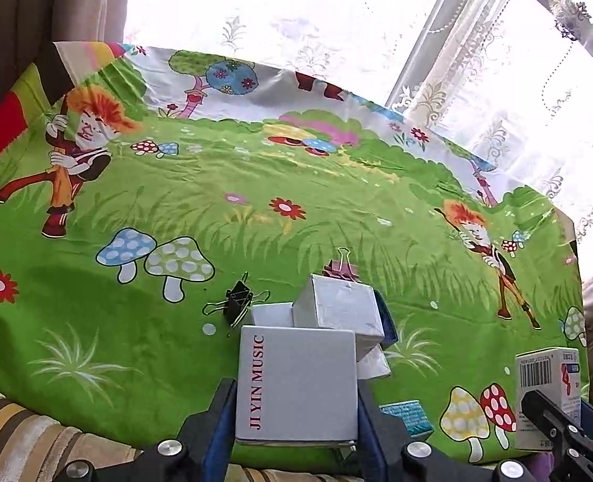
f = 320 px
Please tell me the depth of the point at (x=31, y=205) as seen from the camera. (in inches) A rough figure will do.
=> It's 9 in away.
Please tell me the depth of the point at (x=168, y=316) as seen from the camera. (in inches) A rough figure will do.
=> It's 9 in away.
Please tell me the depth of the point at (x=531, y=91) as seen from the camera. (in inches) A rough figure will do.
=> It's 22 in away.
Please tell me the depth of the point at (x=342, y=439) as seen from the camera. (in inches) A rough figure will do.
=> It's 3 in away.
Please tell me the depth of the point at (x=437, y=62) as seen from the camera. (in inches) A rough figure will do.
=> It's 22 in away.
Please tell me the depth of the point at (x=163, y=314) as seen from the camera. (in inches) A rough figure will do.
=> It's 9 in away.
